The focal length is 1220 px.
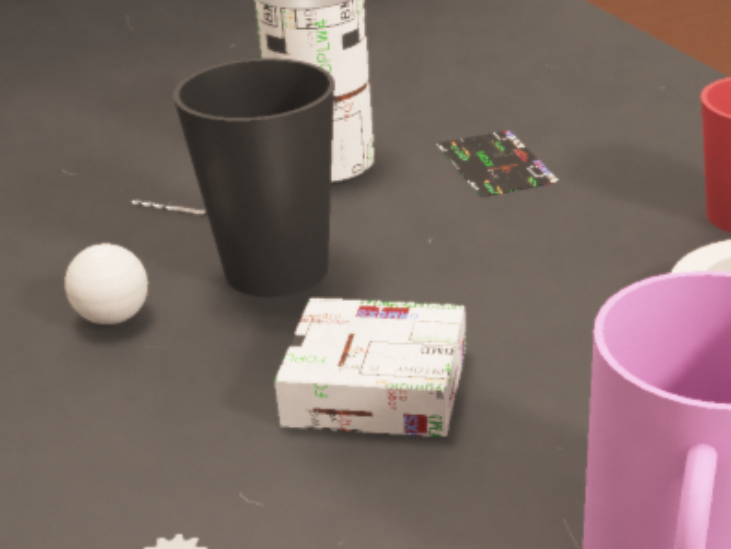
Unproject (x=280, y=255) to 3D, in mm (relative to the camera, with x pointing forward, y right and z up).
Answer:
(666, -46, 10)

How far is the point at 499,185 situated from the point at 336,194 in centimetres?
10.5

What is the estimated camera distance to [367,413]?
1.854ft

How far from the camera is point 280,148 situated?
0.63m

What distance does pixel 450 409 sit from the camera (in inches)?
22.55

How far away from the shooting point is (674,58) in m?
0.96

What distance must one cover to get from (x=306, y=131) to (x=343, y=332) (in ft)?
0.36

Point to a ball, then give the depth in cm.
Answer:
[105, 284], 64.2 cm

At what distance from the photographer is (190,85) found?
2.192ft

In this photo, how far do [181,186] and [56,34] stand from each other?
339mm

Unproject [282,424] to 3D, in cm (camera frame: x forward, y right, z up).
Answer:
(57.8, -3.9, -7.1)

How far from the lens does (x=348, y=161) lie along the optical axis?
31.11 inches

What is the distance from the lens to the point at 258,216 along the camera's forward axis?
0.65m

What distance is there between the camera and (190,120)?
63.2 centimetres
